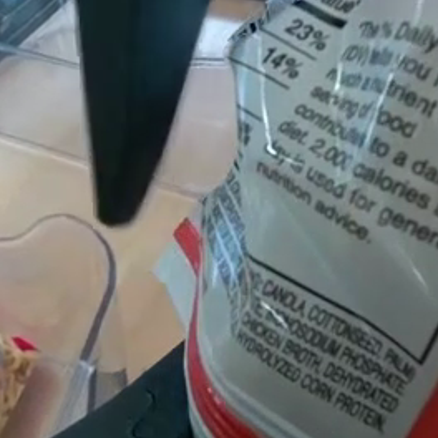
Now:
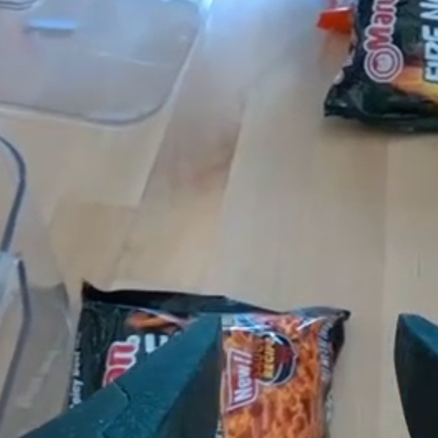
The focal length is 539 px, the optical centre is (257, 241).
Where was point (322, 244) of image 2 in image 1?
hidden
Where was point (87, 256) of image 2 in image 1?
[149, 336]
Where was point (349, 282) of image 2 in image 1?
hidden
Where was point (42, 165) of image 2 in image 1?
[117, 229]
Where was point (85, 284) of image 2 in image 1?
hidden
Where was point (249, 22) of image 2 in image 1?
hidden
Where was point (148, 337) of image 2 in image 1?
out of view
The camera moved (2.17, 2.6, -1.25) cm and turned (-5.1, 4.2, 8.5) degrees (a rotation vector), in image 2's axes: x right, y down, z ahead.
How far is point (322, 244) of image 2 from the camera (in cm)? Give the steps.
Same point in image 1: hidden, so can't triangulate
Depth ≈ 29.5 cm
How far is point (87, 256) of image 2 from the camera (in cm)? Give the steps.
Same point in image 1: (149, 336)
Lens distortion: small
Corrected for the turn = (149, 336) rotated by (5.1, -4.2, -8.5) degrees = (121, 306)
Parallax in y = 306 - 256 = 50 px
Pixels from centre = 306 - 241 = 65 px
Depth = (focal length * move down - pixels from centre * move ahead) / parallax = (539 * 2.6 - 65 * (-1.25)) / 50 = (1401.4 - (-81.25)) / 50 = 1482.65 / 50 = 29.7 cm
